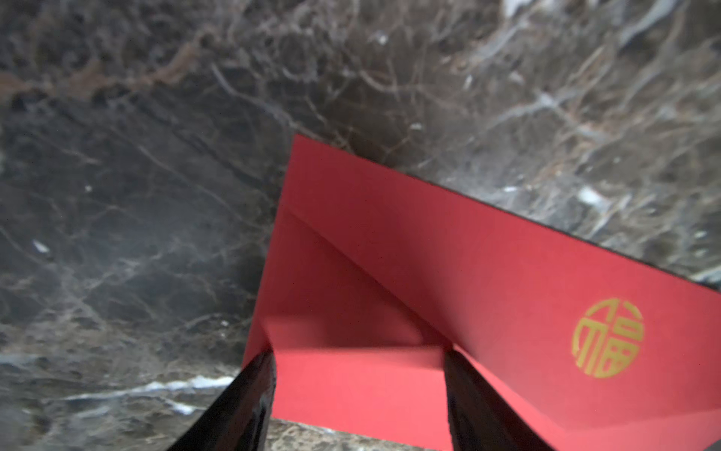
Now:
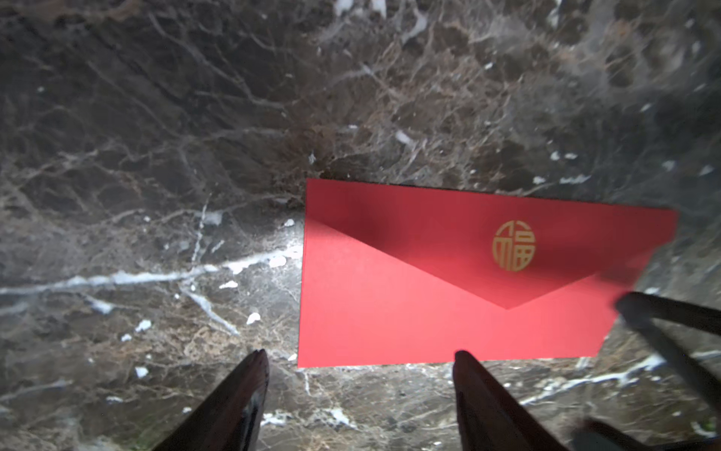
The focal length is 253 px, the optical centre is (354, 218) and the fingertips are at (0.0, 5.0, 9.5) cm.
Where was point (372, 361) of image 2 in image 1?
out of view
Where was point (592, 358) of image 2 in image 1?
out of view
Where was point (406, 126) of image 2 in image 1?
[599, 180]
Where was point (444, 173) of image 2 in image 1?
[649, 241]
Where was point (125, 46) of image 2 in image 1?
[183, 117]
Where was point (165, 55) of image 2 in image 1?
[237, 121]
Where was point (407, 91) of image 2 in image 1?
[611, 125]
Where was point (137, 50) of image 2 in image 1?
[199, 121]
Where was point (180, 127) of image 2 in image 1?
[260, 216]
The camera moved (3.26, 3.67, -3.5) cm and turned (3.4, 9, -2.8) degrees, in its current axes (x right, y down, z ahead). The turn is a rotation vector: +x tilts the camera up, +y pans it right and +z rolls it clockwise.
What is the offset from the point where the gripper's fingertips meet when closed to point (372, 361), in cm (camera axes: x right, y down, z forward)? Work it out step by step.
In image 1: out of view, so can't triangulate
Depth ≈ 16.2 cm
Right of the camera ≈ 1.2 cm
Down from the camera ≈ 8.6 cm
Offset = (right, down, depth) − fingertips = (1.2, 8.6, 16.2) − (0.0, 5.0, 9.5) = (1.2, 3.6, 6.7) cm
Is that point where the fingertips would close? no
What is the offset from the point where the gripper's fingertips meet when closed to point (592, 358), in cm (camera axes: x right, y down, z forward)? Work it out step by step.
In image 1: out of view, so can't triangulate
Depth ≈ 19.4 cm
Right of the camera ≈ 18.3 cm
Down from the camera ≈ 10.1 cm
Offset = (right, down, depth) − fingertips = (18.3, 10.1, 19.4) − (0.0, 5.0, 9.5) = (18.3, 5.1, 9.9) cm
Is that point where the fingertips would close? no
